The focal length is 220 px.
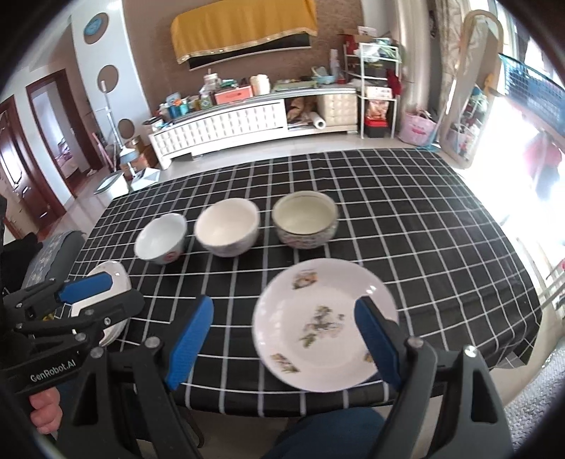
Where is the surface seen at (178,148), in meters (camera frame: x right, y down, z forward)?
(-0.906, -0.789, 1.599)

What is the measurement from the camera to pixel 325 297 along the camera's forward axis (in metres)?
0.293

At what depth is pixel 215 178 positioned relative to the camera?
564 millimetres

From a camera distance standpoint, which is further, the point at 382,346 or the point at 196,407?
the point at 196,407

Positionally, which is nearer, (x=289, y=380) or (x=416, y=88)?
(x=289, y=380)

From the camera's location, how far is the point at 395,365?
6.2 cm

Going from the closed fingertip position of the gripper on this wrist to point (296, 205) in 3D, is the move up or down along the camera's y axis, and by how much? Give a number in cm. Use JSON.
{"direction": "up", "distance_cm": 9.7}

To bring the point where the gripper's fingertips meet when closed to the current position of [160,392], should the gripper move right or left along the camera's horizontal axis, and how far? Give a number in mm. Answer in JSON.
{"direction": "left", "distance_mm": 39}

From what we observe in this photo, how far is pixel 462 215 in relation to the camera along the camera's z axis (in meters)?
0.361

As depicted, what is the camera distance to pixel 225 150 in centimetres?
170.5

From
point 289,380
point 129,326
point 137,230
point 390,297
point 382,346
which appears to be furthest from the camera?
point 137,230

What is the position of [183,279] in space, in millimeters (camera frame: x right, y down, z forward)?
(-180, 72, 354)

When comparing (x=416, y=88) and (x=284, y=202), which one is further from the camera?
(x=416, y=88)

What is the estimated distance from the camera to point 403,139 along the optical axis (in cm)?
149.7

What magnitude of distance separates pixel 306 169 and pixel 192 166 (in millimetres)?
1436

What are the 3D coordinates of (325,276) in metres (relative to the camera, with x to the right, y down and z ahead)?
(0.060, 0.053, 0.304)

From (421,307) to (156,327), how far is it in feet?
1.376

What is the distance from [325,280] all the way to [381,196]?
9.88 inches

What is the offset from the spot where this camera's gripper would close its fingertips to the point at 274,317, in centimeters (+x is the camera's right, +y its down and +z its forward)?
(-1.3, 6.7, 14.6)

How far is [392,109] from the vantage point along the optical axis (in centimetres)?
139.2

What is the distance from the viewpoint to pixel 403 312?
0.263 metres

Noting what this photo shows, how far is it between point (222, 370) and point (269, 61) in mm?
2055

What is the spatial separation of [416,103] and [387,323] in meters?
2.024

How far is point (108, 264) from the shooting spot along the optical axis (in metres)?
0.337

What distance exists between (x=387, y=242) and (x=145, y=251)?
0.453 metres

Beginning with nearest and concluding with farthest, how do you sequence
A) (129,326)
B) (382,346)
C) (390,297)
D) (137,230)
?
(382,346) → (390,297) → (129,326) → (137,230)

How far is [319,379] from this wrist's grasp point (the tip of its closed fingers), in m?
0.155
